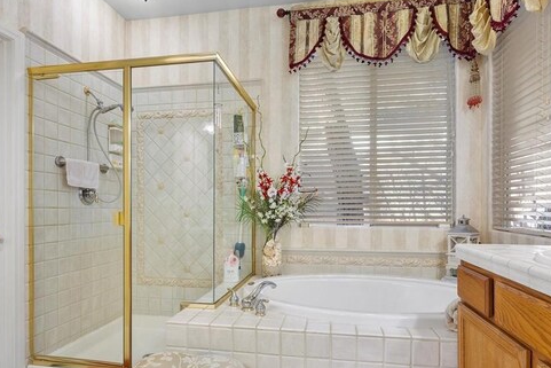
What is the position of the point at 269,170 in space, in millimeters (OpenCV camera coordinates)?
(-50, -105, 2768)

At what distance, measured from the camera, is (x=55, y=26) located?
7.33 ft

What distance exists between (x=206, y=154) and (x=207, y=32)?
134cm

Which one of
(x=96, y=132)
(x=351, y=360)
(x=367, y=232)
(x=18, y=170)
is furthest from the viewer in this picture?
(x=367, y=232)

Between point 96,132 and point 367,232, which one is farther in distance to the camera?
point 367,232

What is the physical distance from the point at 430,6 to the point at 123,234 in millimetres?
2613

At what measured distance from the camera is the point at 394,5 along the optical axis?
263 centimetres

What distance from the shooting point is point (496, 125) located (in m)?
2.43

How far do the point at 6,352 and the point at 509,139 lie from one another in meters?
3.25

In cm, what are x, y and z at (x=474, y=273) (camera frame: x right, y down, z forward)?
(69, 31, 119)

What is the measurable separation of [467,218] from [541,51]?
1.14m

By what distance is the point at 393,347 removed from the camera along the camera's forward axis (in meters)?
1.39

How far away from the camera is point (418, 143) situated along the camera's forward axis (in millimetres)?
2657

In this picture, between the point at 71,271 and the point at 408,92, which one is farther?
the point at 408,92

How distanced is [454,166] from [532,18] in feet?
3.27

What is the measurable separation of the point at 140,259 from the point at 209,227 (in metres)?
0.51

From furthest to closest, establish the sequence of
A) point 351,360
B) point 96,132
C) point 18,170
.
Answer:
point 96,132 > point 18,170 > point 351,360

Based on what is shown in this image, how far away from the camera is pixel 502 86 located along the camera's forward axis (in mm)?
2367

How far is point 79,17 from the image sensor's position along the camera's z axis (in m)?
2.46

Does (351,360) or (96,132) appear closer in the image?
(351,360)

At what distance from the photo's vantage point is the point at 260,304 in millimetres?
1680

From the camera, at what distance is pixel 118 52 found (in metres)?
2.92

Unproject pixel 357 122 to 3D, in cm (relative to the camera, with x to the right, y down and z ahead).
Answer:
(64, -48, 274)
